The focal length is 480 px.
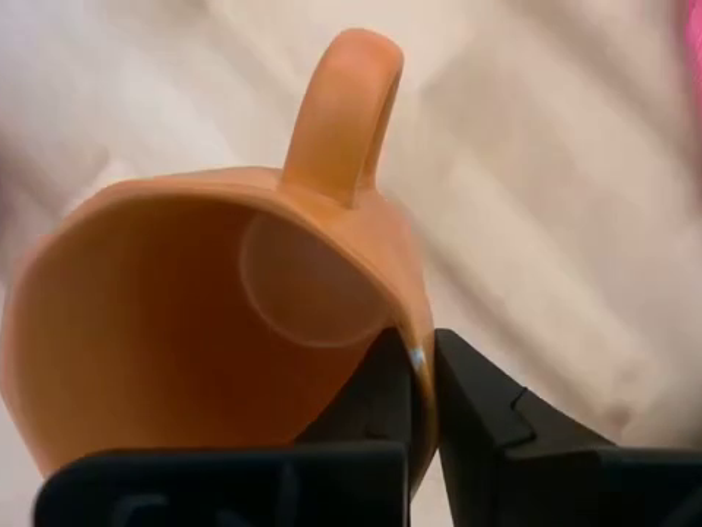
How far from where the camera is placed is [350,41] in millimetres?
101

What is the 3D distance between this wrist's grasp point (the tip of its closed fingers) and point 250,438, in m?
0.057

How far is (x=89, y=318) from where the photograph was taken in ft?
0.367

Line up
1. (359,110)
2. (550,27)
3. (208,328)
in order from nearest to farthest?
1. (359,110)
2. (208,328)
3. (550,27)

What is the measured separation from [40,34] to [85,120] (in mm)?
49

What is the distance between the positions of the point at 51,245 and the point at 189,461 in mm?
77

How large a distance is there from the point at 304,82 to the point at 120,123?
0.328ft

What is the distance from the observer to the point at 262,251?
150mm

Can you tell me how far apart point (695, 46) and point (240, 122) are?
236 millimetres

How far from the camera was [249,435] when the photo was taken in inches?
5.12

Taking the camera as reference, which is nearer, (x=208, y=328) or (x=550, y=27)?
(x=208, y=328)

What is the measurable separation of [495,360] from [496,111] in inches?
5.32

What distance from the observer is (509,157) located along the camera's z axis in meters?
0.250

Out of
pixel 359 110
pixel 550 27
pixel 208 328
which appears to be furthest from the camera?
pixel 550 27

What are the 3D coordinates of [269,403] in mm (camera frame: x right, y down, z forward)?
(-23, 41, 140)

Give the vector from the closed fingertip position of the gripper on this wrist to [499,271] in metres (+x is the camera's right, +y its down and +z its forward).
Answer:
(0.063, -0.015, 0.147)

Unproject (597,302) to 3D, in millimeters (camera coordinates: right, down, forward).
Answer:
(137, 22, 254)

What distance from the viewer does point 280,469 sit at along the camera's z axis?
3.6 cm

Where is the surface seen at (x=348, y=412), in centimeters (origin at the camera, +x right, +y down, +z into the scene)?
(0.0, 2.1, 6.7)

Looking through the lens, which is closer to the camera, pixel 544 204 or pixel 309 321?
pixel 309 321

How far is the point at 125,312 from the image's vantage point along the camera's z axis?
12.1 cm

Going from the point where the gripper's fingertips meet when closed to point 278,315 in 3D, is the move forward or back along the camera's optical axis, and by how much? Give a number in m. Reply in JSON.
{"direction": "forward", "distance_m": 0.048}

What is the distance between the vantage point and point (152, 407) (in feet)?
0.401

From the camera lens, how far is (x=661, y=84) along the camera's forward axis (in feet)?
0.795

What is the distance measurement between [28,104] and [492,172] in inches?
9.77

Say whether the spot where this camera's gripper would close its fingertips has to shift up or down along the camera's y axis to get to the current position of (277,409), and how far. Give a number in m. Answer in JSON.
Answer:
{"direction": "down", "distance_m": 0.023}

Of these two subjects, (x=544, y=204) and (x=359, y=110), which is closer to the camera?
(x=359, y=110)
